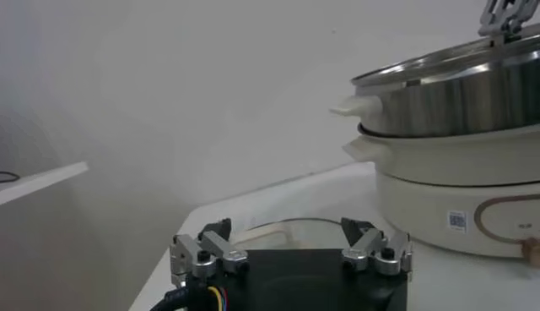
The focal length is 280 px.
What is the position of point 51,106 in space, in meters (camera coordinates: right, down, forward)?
(-0.533, -0.123, 0.659)

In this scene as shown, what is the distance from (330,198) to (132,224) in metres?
0.538

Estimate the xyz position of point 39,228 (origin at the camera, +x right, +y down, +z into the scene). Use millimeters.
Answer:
(-628, 189, 737)

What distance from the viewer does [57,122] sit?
2.196 feet

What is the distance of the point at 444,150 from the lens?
283mm

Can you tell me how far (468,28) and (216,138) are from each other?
0.656 metres

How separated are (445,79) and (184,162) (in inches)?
23.60

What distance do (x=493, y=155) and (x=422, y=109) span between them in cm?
7.6

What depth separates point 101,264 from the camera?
0.772 m

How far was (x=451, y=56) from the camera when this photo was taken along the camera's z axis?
46.9 centimetres

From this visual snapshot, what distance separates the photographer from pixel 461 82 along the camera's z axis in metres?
0.252

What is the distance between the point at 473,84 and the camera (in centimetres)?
24.7

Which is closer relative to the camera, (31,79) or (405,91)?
(405,91)

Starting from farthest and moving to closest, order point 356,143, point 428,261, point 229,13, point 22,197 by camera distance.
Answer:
point 22,197, point 229,13, point 356,143, point 428,261

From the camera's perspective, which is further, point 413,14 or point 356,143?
point 413,14

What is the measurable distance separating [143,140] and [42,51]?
29.3cm

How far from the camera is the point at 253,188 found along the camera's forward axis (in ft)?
2.400

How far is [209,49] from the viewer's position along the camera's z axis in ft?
2.103

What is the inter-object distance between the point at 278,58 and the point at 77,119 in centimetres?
51.1

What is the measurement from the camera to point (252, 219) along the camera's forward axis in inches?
22.37

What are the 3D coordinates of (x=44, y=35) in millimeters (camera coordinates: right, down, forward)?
(-515, -277, 619)

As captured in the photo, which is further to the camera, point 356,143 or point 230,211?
point 230,211

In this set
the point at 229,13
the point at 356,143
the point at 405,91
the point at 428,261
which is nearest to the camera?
the point at 405,91
